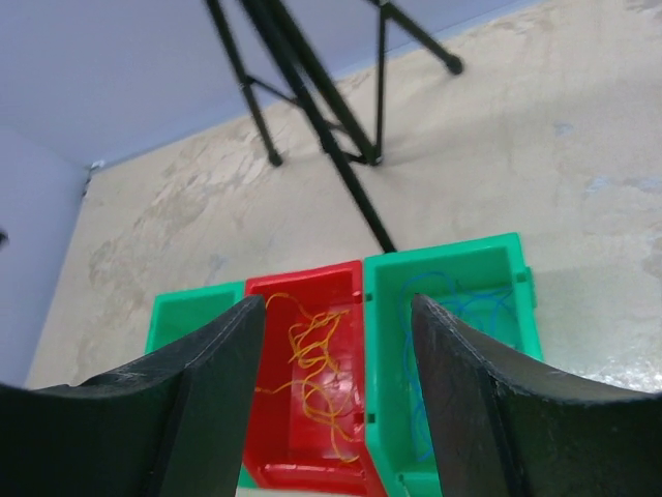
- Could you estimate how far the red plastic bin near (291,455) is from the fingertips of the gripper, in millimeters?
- 286 millimeters
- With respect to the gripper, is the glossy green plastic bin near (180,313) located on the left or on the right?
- left
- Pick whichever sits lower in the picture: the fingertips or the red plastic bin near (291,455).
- the red plastic bin near (291,455)
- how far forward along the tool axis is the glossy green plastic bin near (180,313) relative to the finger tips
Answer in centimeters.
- 15.2 centimeters
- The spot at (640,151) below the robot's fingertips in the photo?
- no
